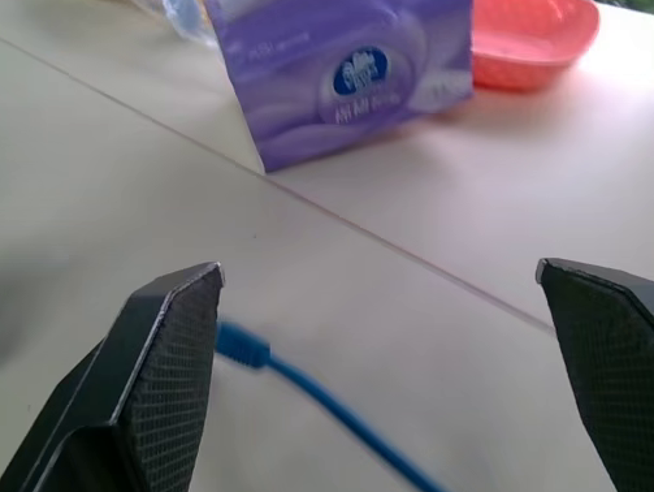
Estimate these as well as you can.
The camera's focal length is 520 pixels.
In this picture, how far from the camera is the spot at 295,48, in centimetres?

24.6

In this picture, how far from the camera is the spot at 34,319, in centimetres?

19.3

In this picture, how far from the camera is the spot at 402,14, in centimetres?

25.3

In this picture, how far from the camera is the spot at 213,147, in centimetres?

29.2

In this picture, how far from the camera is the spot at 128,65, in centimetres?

38.6

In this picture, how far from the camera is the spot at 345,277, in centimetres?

21.7

